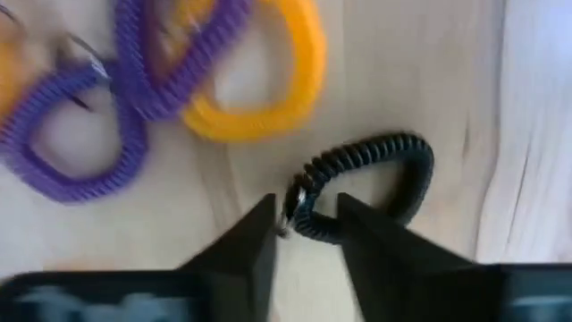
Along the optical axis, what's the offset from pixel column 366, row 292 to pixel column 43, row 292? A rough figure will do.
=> approx. -4 centimeters
